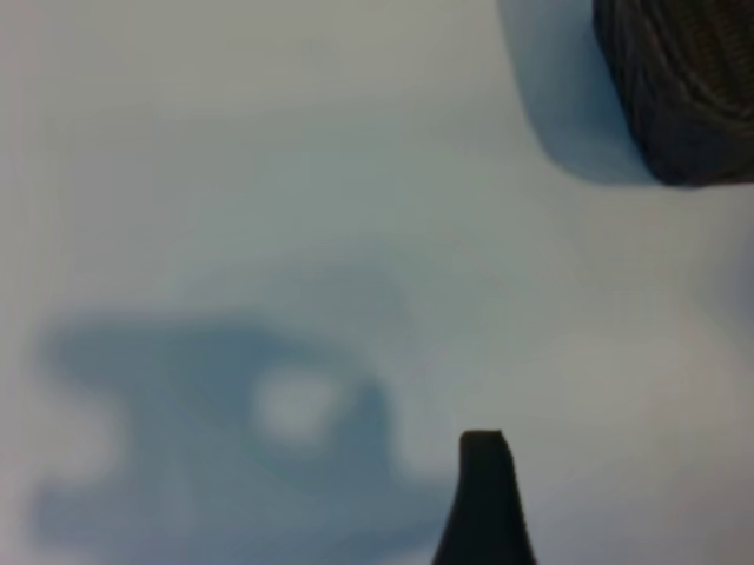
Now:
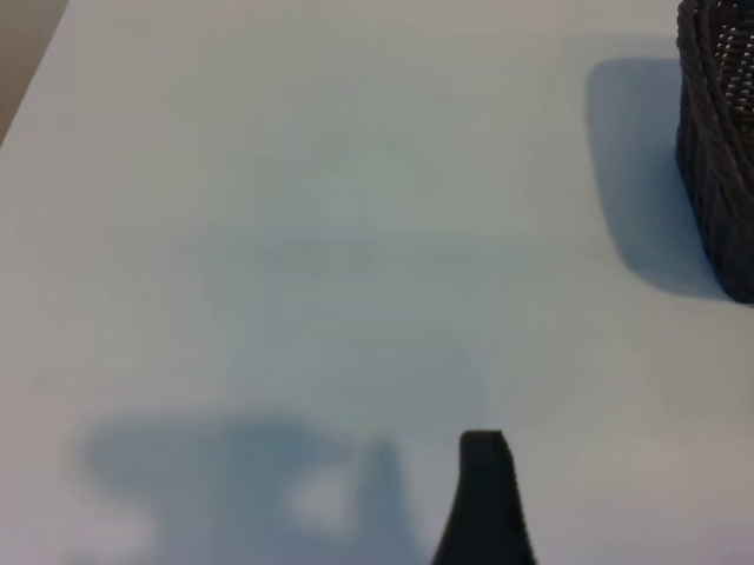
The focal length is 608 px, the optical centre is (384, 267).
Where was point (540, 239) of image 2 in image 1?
[461, 142]
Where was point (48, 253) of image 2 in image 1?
out of view
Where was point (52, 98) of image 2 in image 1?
out of view
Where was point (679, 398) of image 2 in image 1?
[611, 293]
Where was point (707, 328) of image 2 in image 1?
[636, 217]
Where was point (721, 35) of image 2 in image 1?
out of view
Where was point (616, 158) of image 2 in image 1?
[535, 38]
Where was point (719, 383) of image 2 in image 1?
[649, 272]
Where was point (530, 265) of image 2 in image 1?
[453, 173]
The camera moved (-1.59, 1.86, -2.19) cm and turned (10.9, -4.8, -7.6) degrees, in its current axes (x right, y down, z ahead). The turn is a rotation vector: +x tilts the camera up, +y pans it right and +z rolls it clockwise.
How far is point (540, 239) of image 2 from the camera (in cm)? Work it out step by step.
In image 1: (461, 142)
Lens distortion: small
Without the rotation = (461, 142) rotated by (-10.9, 4.8, 7.6) degrees = (520, 273)
Parallax in y = 273 - 239 = 34 px
Pixels from centre = 273 - 267 = 6 px
Depth = (focal length * move down - pixels from centre * move ahead) / parallax = (608 * 1.86 - 6 * (-2.19)) / 34 = (1130.88 - (-13.14)) / 34 = 1144.02 / 34 = 33.6 cm
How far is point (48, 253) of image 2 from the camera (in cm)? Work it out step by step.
In image 1: out of view, so can't triangulate
Depth by eye ~ 32.1 cm
